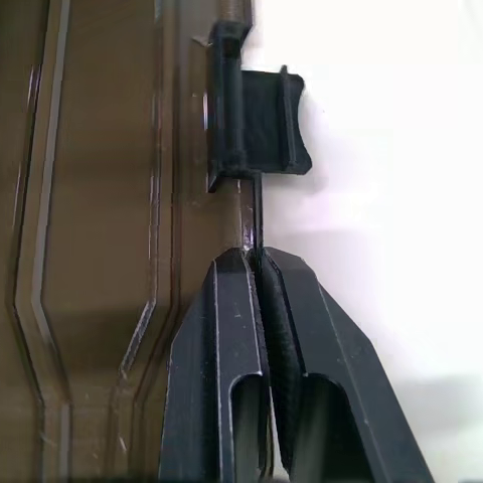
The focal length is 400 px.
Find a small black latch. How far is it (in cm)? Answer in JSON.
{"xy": [253, 106], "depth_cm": 11.1}
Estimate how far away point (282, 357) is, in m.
0.066
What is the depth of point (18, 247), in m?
0.101
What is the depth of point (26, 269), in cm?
10.0
